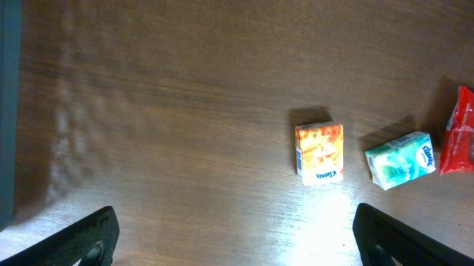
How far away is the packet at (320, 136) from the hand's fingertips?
22.7 centimeters away.
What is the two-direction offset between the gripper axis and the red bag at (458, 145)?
Shift 29.3 centimeters right and 8.1 centimeters down.
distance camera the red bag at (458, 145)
I'd estimate 31.7 centimeters.
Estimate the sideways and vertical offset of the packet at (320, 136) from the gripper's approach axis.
It's 10.1 centimeters right and 6.1 centimeters down.
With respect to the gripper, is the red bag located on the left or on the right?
Right, judging by the image.
